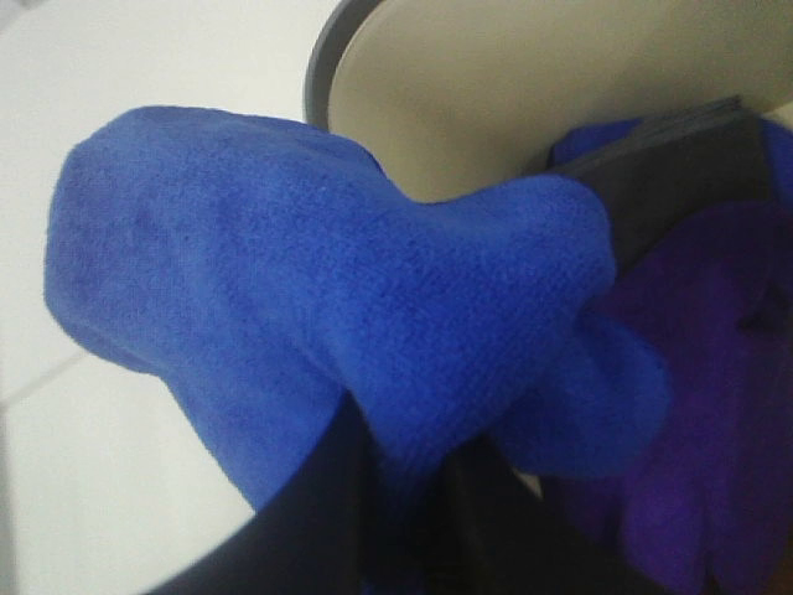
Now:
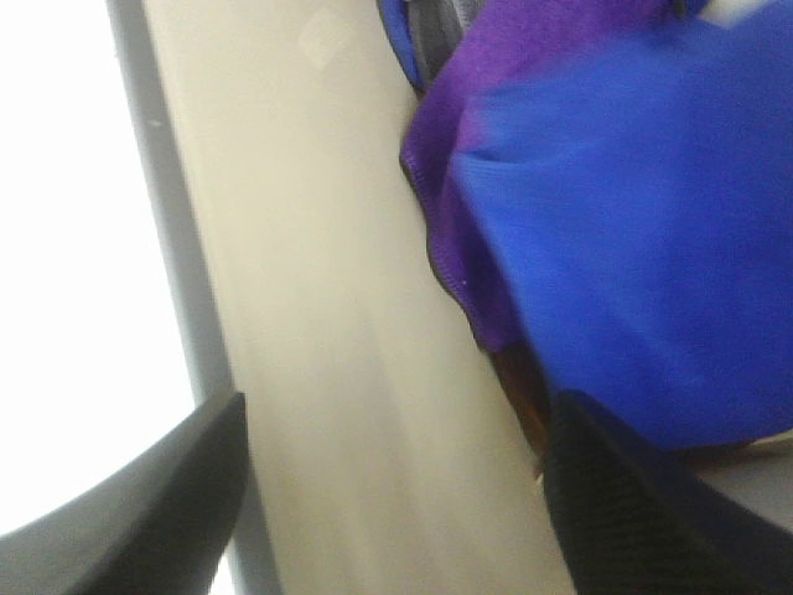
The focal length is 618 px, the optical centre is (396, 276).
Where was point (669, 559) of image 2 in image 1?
on the gripper
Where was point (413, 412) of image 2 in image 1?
out of view
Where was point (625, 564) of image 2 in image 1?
on the gripper
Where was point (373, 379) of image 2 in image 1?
out of view
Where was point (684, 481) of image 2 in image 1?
on the gripper
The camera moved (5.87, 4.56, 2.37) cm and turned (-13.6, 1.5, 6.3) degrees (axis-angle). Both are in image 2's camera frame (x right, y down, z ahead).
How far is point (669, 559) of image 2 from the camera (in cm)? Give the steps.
Same point in image 1: it moves with the camera, so can't triangulate
Estimated depth ≈ 7.5 cm
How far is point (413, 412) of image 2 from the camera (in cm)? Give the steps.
Same point in image 1: out of view, so can't triangulate
Estimated depth ≈ 23.6 cm
